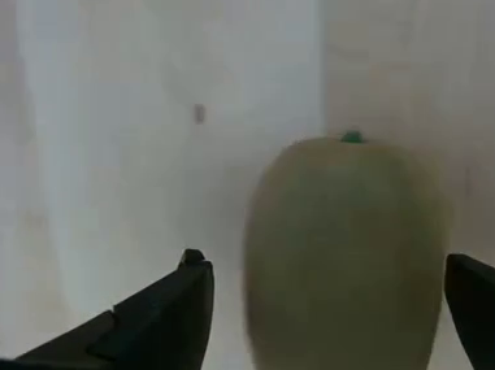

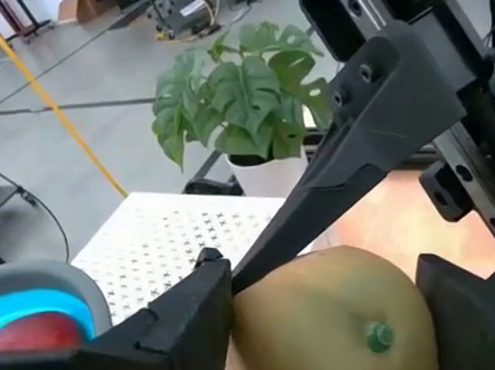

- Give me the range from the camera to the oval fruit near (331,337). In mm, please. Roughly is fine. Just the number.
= 82
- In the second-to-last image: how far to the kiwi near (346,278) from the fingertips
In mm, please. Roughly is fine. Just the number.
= 14
